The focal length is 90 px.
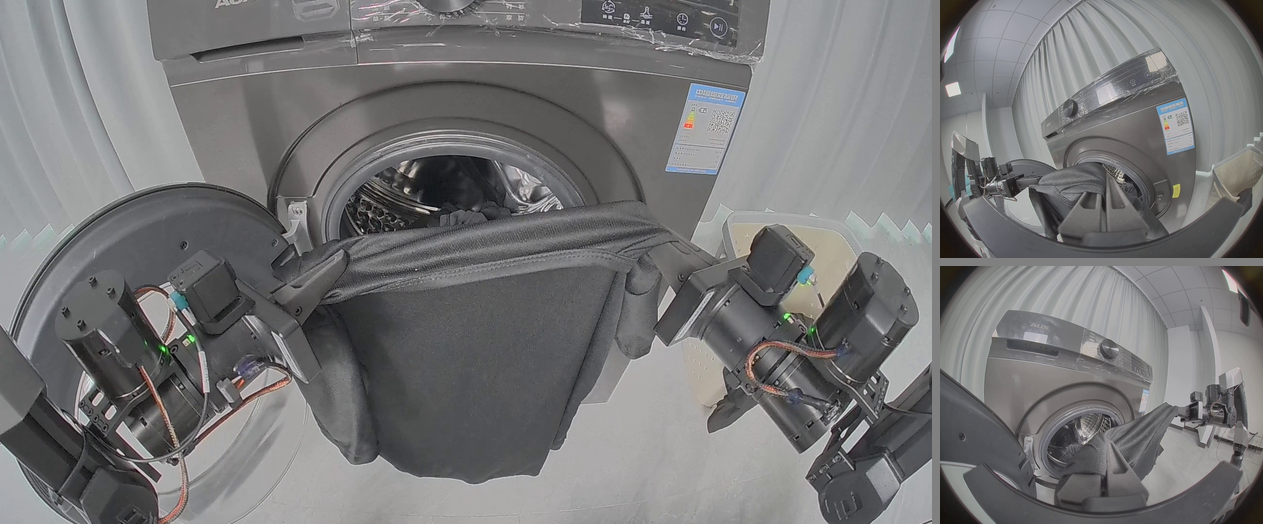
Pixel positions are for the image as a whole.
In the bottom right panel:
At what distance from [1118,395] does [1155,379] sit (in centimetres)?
162.8

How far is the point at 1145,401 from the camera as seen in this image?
0.404 meters

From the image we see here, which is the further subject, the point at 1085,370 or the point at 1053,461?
the point at 1053,461

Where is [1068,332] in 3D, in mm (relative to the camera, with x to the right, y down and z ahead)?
(-79, -146, 172)

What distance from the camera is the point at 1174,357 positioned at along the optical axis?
6.018 feet

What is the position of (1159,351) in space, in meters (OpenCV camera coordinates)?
(1.285, -0.947, 1.579)

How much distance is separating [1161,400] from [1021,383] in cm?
247.4

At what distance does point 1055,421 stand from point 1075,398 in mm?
79

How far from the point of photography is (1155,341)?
56.11 inches

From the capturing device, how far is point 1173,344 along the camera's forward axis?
1.825 metres

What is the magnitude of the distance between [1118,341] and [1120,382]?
876 millimetres

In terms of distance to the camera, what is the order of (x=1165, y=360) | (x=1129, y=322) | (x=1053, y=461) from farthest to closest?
(x=1165, y=360), (x=1129, y=322), (x=1053, y=461)

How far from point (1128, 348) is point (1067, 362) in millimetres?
1078

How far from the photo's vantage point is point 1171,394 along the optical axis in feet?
6.271

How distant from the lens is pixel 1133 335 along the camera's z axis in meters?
1.044

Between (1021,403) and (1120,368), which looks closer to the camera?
(1021,403)

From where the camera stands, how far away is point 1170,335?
72.51 inches

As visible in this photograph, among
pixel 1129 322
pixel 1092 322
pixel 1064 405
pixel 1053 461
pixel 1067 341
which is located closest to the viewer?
pixel 1067 341

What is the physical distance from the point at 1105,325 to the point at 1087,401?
3.188 ft

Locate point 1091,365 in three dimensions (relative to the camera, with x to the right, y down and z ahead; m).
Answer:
(-0.026, -0.075, 0.219)

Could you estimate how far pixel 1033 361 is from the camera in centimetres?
14.8

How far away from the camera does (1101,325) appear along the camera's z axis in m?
0.781

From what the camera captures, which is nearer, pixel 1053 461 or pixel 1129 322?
pixel 1053 461
